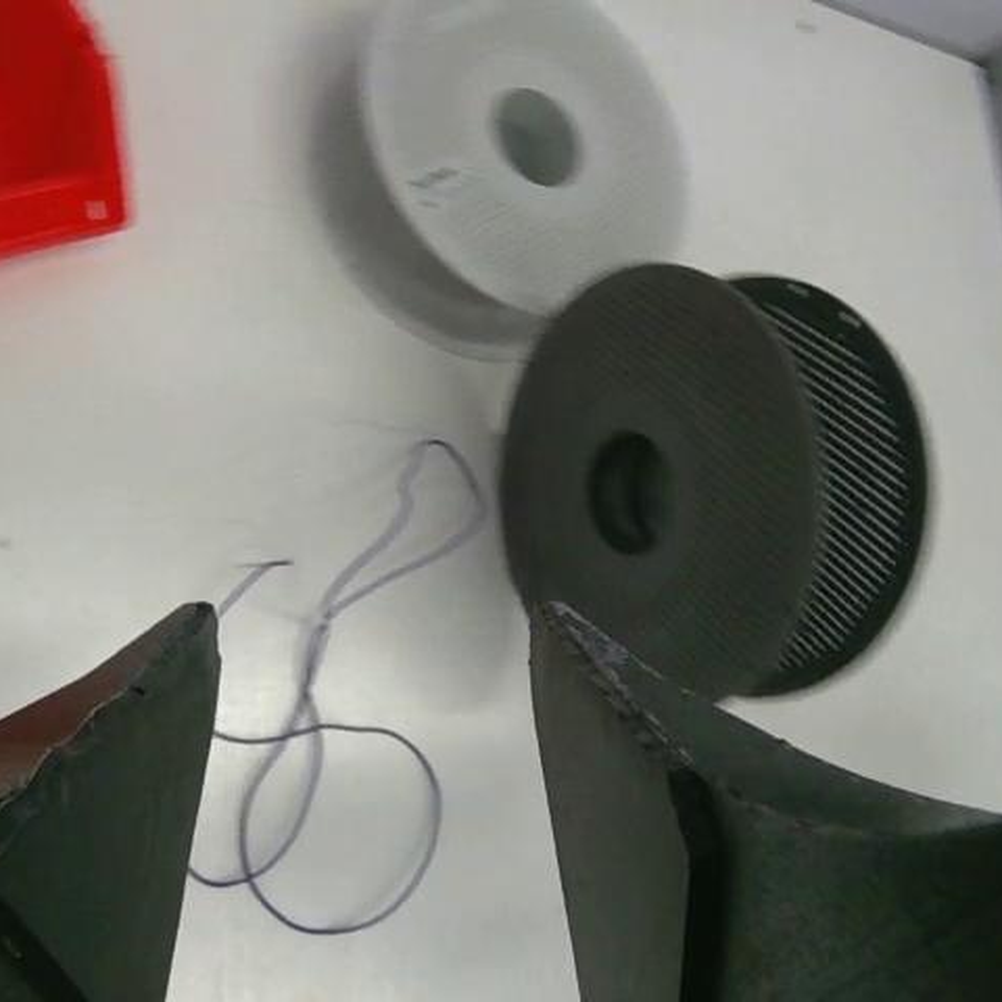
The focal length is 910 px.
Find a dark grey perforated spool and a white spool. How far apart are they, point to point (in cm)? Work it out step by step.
Dark grey perforated spool: pixel (867, 416), depth ~ 34.5 cm
White spool: pixel (516, 115), depth ~ 47.4 cm
Offset in the image plane ~ 20.7 cm
Depth offset = 47.4 - 34.5 = 12.9 cm
Distance = sqrt(offset in the image plane**2 + depth offset**2) = sqrt(20.7**2 + 12.9**2) = 24.4 cm
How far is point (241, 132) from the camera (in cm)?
46.3
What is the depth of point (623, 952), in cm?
9.1
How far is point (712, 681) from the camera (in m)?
0.359
